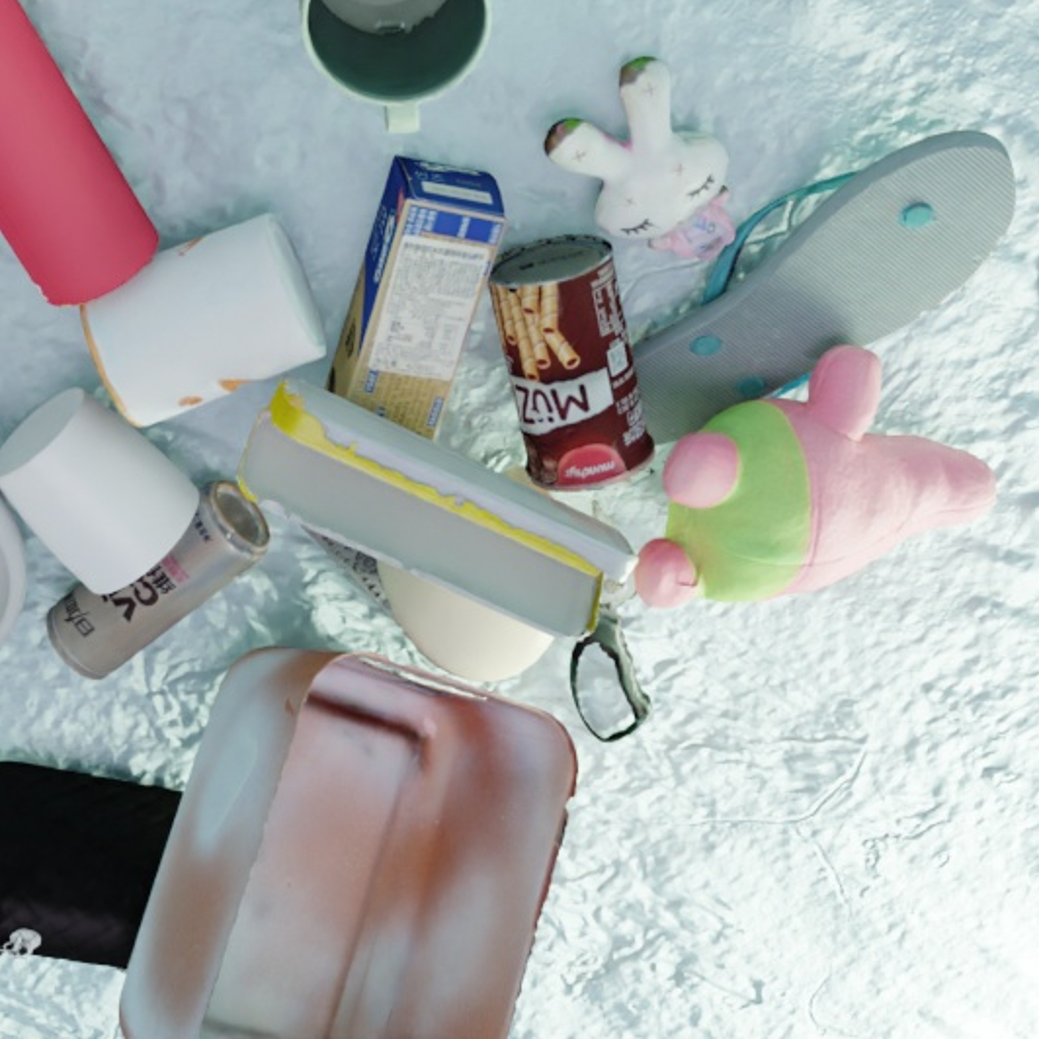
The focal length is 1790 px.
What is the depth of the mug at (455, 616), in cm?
101.3
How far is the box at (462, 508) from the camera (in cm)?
93.4
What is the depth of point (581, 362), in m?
0.92
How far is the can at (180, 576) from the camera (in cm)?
103.4
